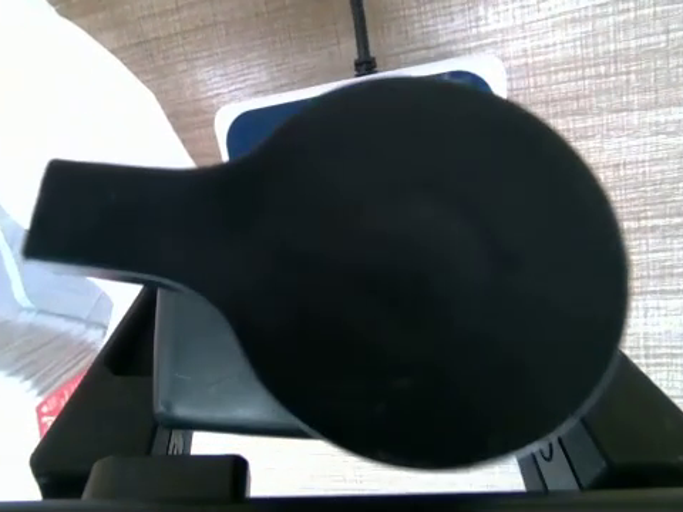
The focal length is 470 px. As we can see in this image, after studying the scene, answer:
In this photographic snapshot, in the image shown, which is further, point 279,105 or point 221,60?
point 221,60

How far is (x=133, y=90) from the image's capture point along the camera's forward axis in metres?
0.21

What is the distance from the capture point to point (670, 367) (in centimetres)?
20.3

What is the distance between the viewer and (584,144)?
7.38 inches

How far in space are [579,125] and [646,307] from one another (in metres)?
0.08

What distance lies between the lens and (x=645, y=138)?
0.602 feet

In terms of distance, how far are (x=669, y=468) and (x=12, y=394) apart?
0.788 feet

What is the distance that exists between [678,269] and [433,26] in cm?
13.7

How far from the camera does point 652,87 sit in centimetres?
17.9

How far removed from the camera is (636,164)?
18.6cm

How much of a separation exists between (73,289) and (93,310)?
0.02 meters

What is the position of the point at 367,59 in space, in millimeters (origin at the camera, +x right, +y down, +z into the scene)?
(10, -84, 196)

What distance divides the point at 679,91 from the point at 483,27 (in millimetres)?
74

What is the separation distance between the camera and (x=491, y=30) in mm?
186

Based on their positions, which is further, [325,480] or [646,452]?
[325,480]

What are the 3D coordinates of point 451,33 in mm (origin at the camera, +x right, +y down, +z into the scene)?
(43, -90, 188)

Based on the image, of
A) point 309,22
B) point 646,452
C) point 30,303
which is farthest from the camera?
point 30,303

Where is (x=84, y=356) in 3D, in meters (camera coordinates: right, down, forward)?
(-0.141, 0.055, 0.237)

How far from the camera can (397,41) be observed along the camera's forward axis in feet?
0.63

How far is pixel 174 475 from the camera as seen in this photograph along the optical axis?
61 millimetres

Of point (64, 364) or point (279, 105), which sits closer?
point (279, 105)

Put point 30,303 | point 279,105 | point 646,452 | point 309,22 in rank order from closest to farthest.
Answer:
point 646,452 → point 279,105 → point 309,22 → point 30,303

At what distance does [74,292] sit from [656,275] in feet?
0.94
